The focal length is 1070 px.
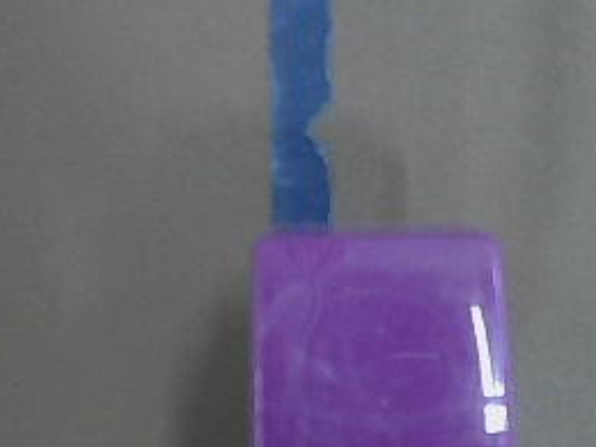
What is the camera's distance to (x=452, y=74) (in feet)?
0.56

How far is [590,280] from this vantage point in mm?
172

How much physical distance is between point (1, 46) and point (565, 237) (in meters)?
0.09

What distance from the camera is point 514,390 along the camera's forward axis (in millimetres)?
173

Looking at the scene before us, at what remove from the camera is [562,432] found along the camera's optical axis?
0.17m

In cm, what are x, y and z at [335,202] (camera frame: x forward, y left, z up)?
(17.0, -0.6, 0.3)

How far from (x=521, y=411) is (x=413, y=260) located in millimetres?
52

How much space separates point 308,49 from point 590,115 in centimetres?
4.6

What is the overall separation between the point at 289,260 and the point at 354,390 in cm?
1.8

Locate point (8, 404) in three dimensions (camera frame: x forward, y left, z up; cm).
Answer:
(17.3, 4.7, -2.9)

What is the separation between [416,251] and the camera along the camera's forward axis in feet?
0.44

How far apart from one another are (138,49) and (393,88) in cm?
4.1

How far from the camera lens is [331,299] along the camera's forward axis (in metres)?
0.13

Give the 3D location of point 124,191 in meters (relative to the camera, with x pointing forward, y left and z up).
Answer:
(0.170, 0.028, 0.005)

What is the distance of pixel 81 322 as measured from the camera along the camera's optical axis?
17.2cm

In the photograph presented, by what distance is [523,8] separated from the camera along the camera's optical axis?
168mm

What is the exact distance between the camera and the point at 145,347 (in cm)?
17.2

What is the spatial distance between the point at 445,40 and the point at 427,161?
1.9cm
